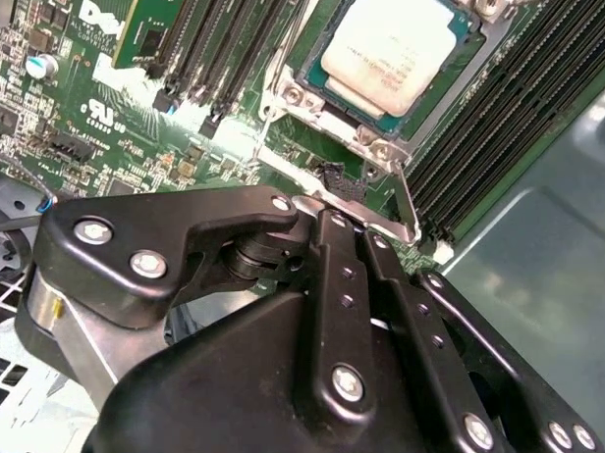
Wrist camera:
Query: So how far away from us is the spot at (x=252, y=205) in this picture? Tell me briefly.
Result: The spot at (x=252, y=205) sits 0.107 meters from the camera.
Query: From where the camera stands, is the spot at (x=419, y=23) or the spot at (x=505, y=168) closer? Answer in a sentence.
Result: Comparing the spot at (x=419, y=23) and the spot at (x=505, y=168), the smaller distance from the camera belongs to the spot at (x=419, y=23).
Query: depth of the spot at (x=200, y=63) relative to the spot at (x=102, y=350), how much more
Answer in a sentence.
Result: Along the optical axis, the spot at (x=200, y=63) is offset behind the spot at (x=102, y=350) by 0.095 meters.
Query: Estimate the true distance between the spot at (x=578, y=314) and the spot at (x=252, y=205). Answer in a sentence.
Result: The actual distance between the spot at (x=578, y=314) and the spot at (x=252, y=205) is close to 0.119 meters.
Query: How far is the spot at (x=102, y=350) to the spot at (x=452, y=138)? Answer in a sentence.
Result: Measured point to point, the spot at (x=102, y=350) and the spot at (x=452, y=138) are 0.162 meters apart.
